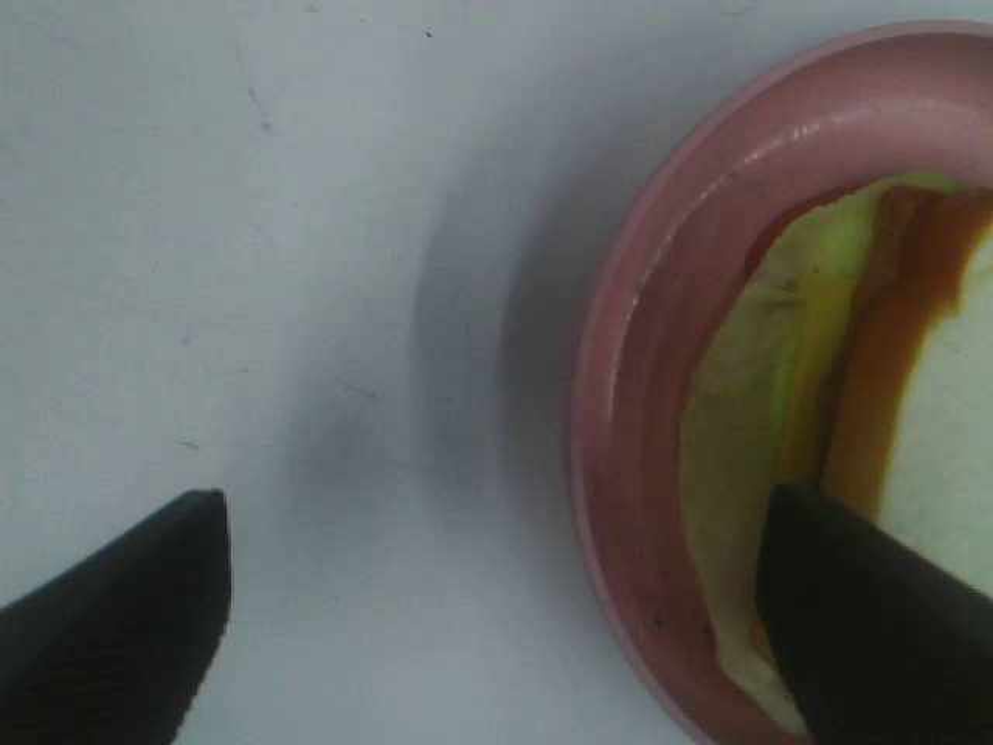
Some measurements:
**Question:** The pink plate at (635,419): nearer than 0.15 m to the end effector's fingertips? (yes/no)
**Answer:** Yes.

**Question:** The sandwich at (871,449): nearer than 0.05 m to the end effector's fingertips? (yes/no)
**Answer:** No.

